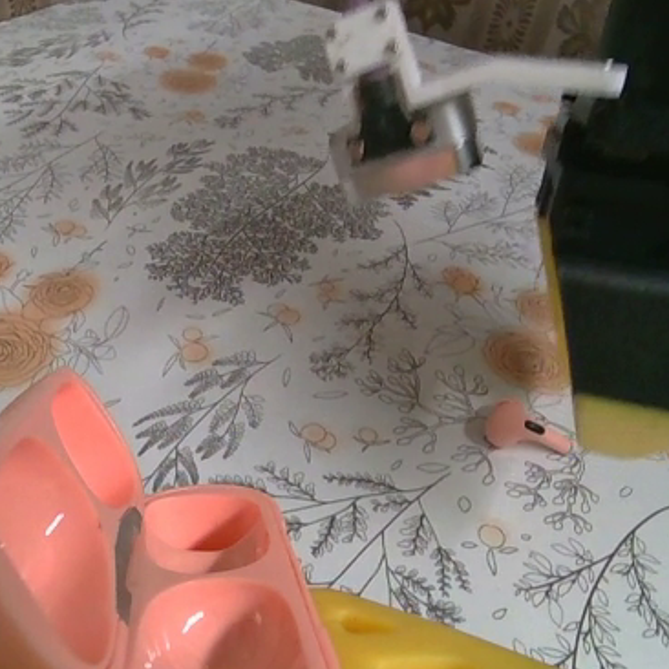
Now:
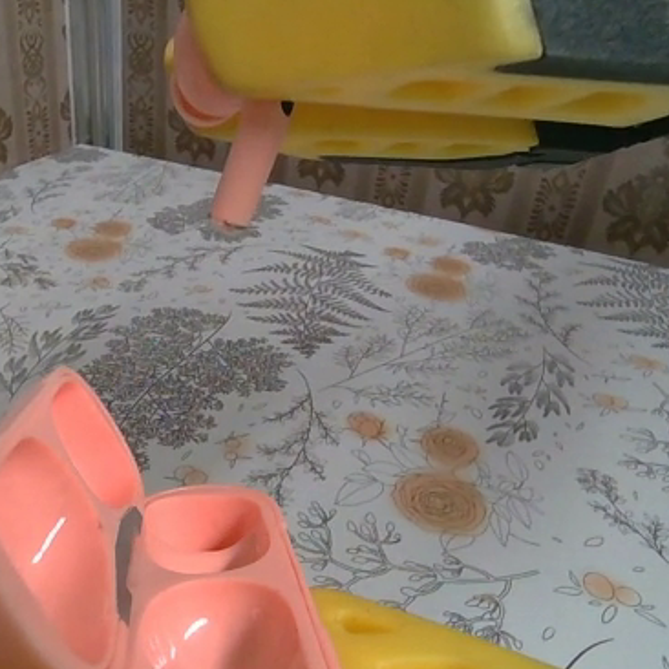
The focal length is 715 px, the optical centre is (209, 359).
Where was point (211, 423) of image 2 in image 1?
[305, 265]
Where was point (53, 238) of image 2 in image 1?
[147, 67]
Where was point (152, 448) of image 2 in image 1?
[247, 284]
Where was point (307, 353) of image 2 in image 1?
[405, 205]
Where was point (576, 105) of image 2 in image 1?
moved
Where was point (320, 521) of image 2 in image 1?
[409, 367]
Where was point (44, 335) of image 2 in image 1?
[139, 165]
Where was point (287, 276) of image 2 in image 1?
hidden
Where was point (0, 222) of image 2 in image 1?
[92, 46]
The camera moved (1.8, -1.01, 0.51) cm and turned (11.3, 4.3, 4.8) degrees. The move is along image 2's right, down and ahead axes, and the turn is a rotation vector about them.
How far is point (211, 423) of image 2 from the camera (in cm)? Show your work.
Match in image 1: (305, 265)
Lens distortion: small
Corrected for the turn = (305, 265) rotated by (-11.3, -4.3, -4.8) degrees = (248, 401)
Parallax in x = 248 - 211 = 37 px
Pixels from centre = 248 - 209 = 39 px
Depth = (focal length * move right - pixels from centre * move ahead) / parallax = (715 * 1.8 - 39 * 0.51) / 37 = (1287 - 19.89) / 37 = 1267.11 / 37 = 34.2 cm
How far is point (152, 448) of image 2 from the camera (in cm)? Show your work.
Match in image 1: (247, 284)
Lens distortion: small
Corrected for the turn = (247, 284) rotated by (-11.3, -4.3, -4.8) degrees = (193, 425)
Parallax in x = 193 - 152 = 41 px
Pixels from centre = 193 - 209 = -16 px
Depth = (focal length * move right - pixels from centre * move ahead) / parallax = (715 * 1.8 - (-16) * 0.51) / 41 = (1287 - (-8.16)) / 41 = 1295.16 / 41 = 31.6 cm
